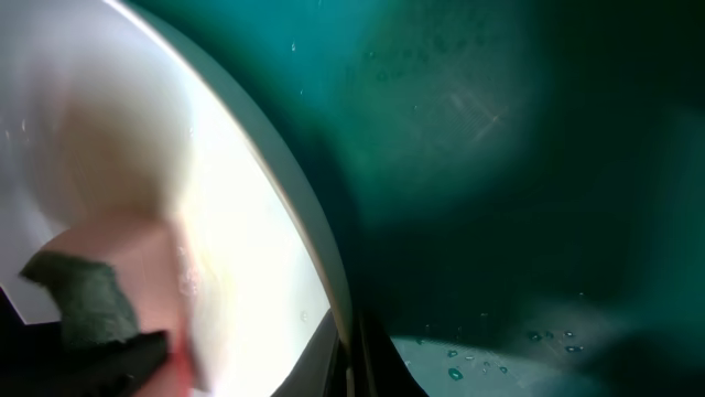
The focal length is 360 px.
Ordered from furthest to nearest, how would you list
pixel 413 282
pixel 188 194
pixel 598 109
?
pixel 188 194
pixel 413 282
pixel 598 109

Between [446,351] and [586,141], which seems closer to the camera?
[586,141]

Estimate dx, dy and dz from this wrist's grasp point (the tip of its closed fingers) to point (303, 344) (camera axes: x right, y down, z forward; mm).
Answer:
(-14, 10, 15)

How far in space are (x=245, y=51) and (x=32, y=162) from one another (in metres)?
0.112

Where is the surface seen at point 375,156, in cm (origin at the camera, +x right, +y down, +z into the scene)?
(0.6, -1.0, 8.4)

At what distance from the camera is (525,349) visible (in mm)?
84

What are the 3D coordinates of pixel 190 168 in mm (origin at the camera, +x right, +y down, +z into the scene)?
(-48, -9, 107)

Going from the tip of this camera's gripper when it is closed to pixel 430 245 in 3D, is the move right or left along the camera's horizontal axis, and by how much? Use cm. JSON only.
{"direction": "right", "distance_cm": 1.9}

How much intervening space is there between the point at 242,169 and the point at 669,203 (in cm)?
9.4

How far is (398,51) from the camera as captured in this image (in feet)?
0.242

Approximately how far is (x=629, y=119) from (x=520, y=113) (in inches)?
0.68

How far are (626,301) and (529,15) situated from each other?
0.059 metres

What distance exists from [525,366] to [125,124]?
134 millimetres

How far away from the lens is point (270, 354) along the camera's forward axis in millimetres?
118

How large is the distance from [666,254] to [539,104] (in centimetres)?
3.6

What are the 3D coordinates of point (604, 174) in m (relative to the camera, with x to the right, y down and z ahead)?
(0.047, -0.004, 0.065)

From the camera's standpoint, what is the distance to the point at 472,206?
0.255ft

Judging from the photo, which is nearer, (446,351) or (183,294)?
(446,351)

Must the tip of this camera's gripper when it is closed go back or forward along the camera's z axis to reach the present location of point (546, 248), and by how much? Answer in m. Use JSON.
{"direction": "back", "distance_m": 0.021}

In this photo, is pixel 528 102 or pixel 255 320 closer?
pixel 528 102

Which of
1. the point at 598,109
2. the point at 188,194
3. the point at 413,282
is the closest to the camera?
the point at 598,109

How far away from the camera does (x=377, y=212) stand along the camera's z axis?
0.088m

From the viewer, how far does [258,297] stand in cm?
11.2

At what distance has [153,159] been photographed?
11.3 centimetres

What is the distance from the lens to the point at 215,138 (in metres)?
0.100

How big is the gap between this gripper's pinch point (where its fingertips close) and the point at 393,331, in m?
0.013

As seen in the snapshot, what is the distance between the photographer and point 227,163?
0.330 feet
